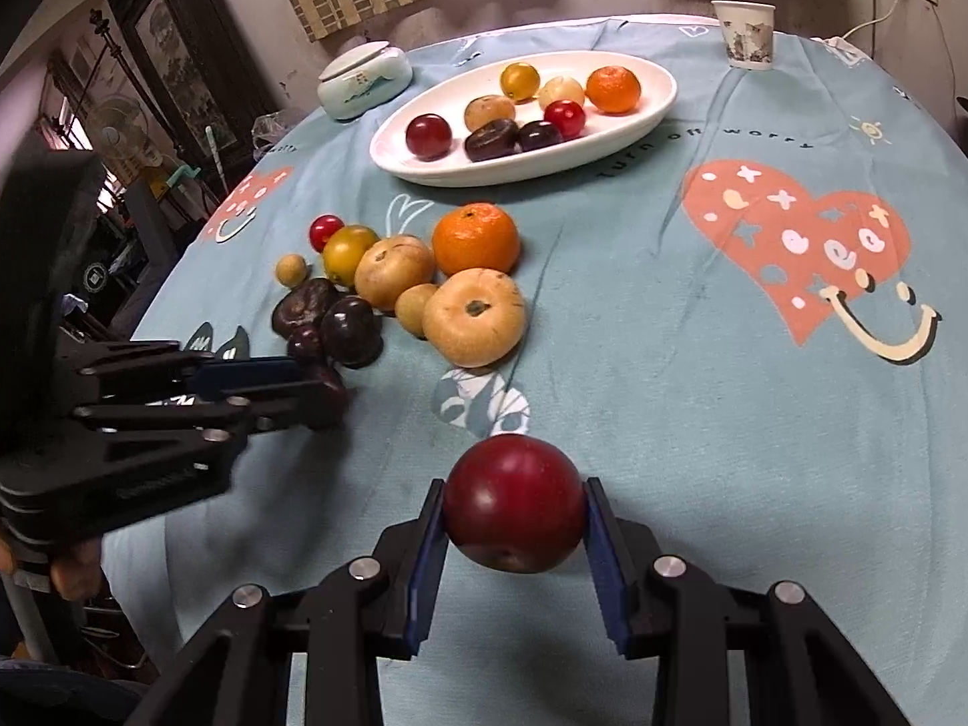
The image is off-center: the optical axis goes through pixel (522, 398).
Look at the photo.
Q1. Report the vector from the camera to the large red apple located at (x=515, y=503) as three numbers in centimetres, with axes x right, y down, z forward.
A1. (-0.1, 2.8, 9.7)

